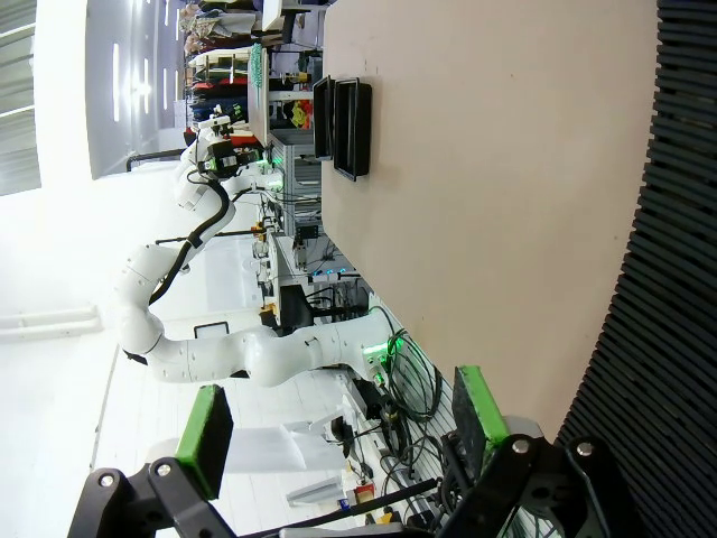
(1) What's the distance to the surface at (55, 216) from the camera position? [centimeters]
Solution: 337 cm
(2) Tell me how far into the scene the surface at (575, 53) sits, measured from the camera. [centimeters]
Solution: 26 cm
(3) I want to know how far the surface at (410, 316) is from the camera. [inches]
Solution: 25 in
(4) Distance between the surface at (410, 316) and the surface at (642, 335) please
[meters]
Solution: 0.42 m
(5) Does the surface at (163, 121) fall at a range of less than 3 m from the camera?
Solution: no
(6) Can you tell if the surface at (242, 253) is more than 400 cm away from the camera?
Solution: no
